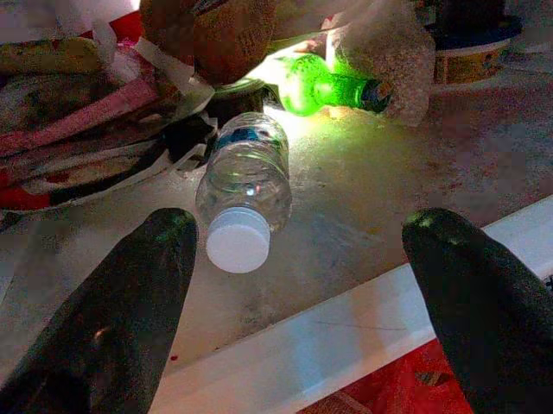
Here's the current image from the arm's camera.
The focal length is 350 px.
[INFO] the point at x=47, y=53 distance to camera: 10.8 inches.
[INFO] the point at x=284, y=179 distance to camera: 7.5 inches.
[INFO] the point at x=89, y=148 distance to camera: 10.5 inches.
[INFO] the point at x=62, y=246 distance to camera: 9.8 inches.
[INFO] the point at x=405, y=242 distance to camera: 4.3 inches.
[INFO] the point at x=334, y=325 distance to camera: 6.0 inches.
